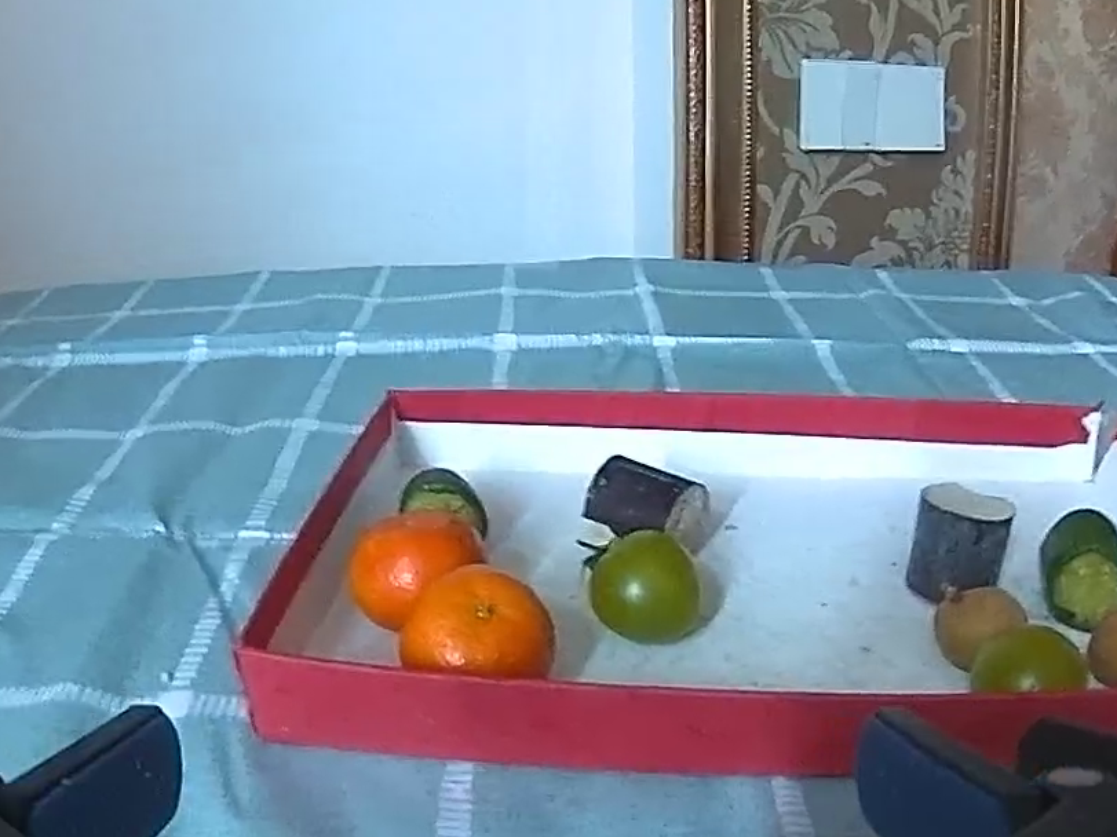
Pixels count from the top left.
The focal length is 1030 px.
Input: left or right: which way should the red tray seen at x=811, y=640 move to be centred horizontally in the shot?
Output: Left.
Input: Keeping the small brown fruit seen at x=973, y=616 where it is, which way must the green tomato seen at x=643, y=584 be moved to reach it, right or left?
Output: Right.
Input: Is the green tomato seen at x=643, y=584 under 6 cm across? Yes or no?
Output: Yes.
